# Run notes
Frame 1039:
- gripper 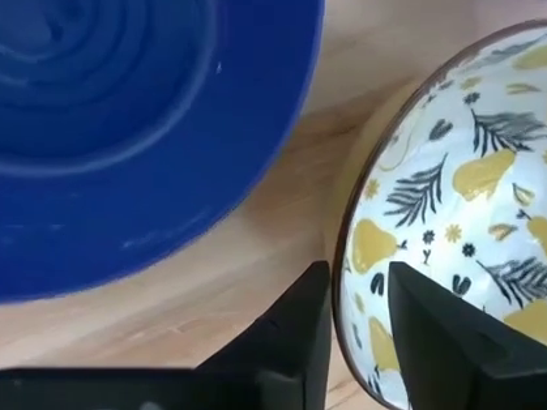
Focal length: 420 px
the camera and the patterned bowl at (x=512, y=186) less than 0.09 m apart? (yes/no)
no
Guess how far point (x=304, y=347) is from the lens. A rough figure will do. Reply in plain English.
Point (x=304, y=347) sits about 0.06 m away.
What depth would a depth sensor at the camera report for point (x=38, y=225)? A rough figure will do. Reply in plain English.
Depth: 0.11 m.
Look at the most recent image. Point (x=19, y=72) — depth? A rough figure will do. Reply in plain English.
It's roughly 0.11 m from the lens.
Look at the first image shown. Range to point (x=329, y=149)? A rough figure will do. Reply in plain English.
I'd estimate 0.14 m.
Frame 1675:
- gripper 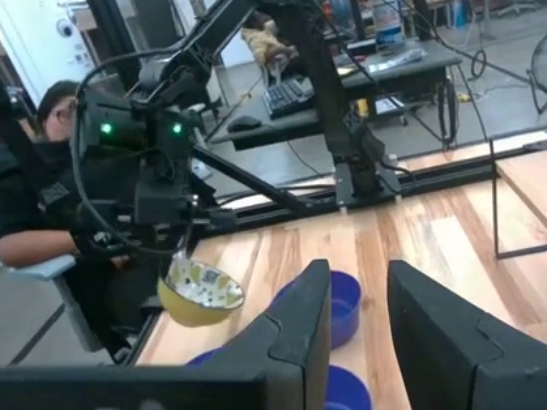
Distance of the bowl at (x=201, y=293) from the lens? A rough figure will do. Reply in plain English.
I'd estimate 0.58 m.
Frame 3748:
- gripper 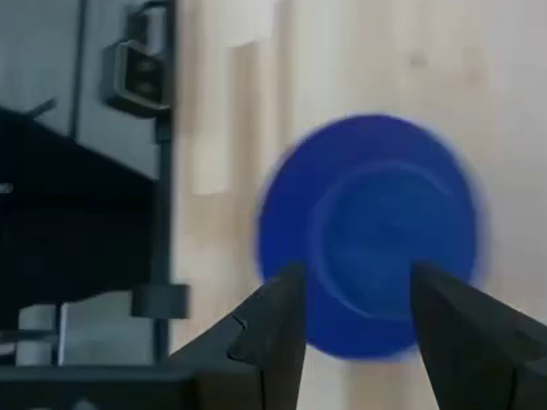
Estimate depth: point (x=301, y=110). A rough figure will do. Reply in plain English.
Roughly 0.28 m from the viewpoint.
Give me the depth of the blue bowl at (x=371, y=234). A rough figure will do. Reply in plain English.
Depth: 0.24 m.
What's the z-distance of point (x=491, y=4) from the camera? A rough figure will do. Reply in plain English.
Depth: 0.22 m.
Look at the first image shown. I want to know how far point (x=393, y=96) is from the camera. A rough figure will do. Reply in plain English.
The camera is 0.14 m from point (x=393, y=96).
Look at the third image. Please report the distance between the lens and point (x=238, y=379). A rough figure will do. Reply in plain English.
0.05 m or so.
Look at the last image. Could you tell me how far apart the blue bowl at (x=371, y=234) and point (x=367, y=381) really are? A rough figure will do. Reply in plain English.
roughly 0.08 m
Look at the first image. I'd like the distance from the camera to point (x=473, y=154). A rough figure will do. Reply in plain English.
I'd estimate 0.14 m.
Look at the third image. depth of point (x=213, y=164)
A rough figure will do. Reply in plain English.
Roughly 0.31 m.
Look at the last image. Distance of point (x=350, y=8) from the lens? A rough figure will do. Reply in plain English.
That's 0.27 m.
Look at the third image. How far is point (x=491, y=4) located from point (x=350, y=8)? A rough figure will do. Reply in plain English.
roughly 0.09 m
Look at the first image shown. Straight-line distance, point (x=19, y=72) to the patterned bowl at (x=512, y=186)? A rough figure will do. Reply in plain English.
Just about 0.16 m.
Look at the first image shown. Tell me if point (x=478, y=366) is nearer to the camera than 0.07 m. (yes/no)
yes
